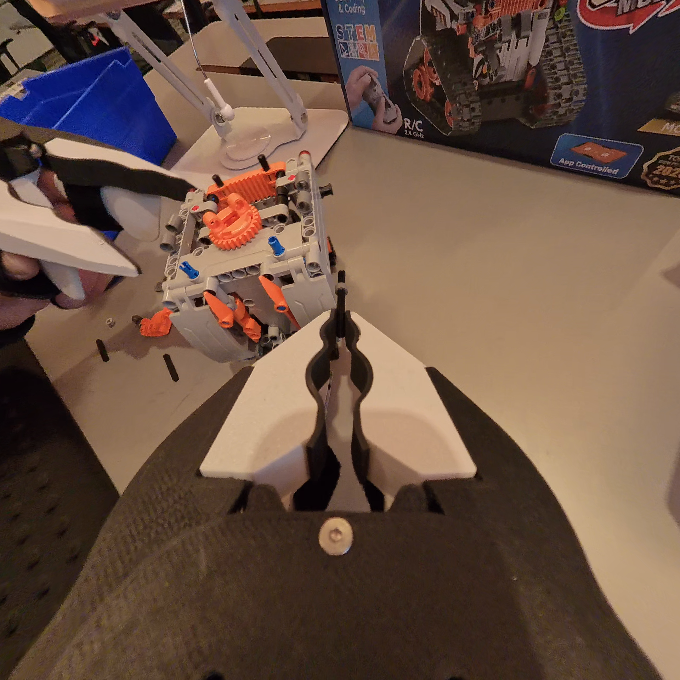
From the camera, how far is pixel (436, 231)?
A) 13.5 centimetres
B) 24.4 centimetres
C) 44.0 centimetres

B) 24.4 centimetres

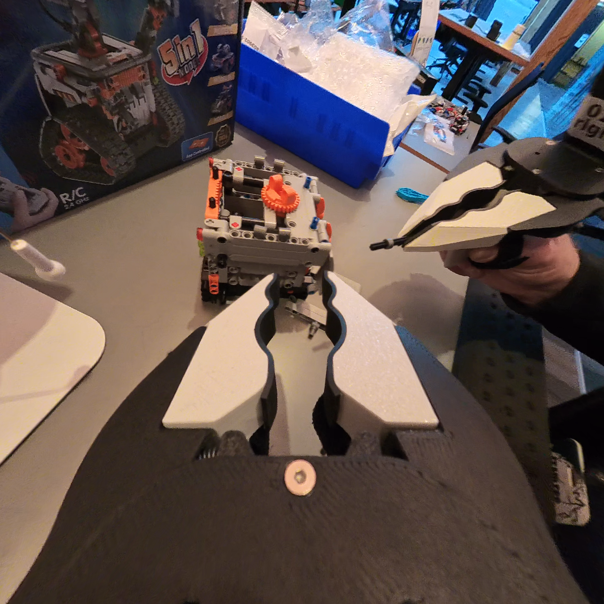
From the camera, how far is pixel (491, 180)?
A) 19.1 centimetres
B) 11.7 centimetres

A) 19.1 centimetres

